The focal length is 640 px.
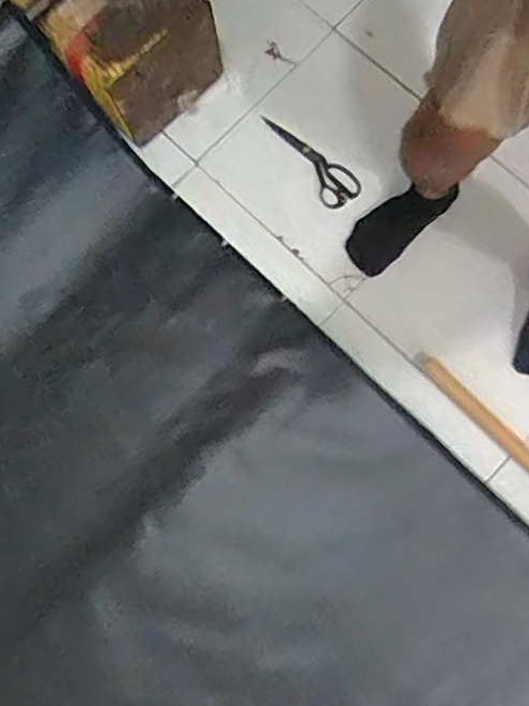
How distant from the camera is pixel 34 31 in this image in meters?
1.055

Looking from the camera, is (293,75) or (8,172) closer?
(8,172)

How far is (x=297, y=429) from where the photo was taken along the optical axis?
1.181m

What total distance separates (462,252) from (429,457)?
374mm

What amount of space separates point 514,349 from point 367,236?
33.2cm

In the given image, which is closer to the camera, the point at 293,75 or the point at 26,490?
the point at 26,490

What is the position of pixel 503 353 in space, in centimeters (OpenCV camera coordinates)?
(42.9, 0.0, 115.8)

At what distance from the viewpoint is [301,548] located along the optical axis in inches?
45.97

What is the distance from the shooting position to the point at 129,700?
1141 mm

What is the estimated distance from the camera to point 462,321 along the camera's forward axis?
1.170 meters

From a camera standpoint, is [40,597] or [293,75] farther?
[293,75]

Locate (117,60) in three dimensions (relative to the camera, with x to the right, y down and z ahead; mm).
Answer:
(-242, -480, 1019)

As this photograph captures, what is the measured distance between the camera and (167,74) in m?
1.186

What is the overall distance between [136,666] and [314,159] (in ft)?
3.178

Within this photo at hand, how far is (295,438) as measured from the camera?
118.0cm

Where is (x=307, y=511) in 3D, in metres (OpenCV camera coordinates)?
(0.076, 0.281, 1.172)

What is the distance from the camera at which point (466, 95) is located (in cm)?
59.1

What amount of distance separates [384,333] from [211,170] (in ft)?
1.507

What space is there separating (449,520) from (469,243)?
1.625 feet

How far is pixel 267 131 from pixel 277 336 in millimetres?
413

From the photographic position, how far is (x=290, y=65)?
4.116ft
